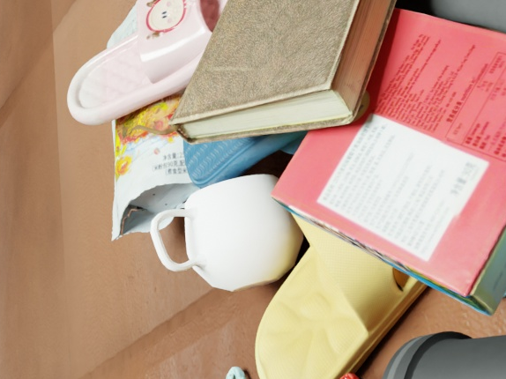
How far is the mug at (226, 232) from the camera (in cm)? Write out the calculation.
Endpoints: (149, 232), (303, 233)
Actual size ≈ 11.5 cm
Apparent size = √((303 - 149)² + (233 - 232)²) = 154 px
Focal length ≈ 810 px
Depth = focal length × actual size / apparent size = 810 × 11.5 / 154 = 60.5 cm
